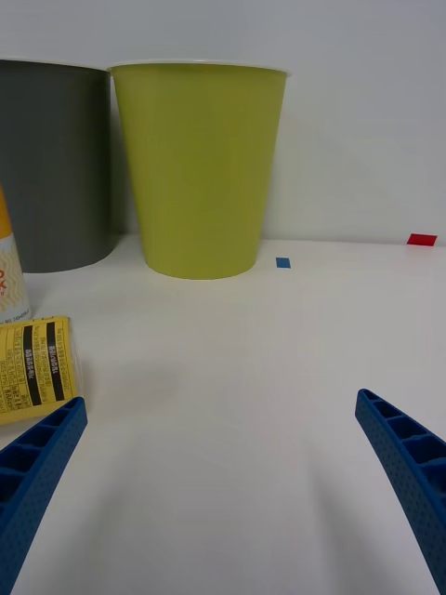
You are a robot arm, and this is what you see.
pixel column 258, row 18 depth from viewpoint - 464mm
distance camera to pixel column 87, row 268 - 477mm
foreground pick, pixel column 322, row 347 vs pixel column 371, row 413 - Pixel column 371, row 413
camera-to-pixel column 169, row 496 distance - 198mm
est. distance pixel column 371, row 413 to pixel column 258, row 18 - 523mm
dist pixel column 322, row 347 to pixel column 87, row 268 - 316mm
